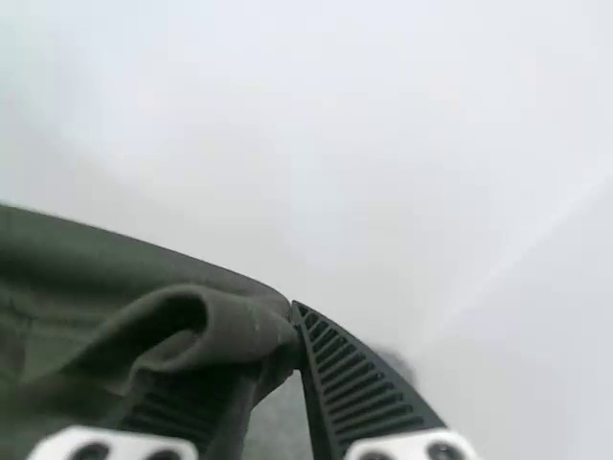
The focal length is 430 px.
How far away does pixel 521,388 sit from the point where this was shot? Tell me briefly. Around 52.3 cm.
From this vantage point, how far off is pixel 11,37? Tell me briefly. 40.0 cm.
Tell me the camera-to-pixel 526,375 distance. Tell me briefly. Around 52.2 cm.
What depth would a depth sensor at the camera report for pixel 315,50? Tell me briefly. Its depth is about 42.8 cm.
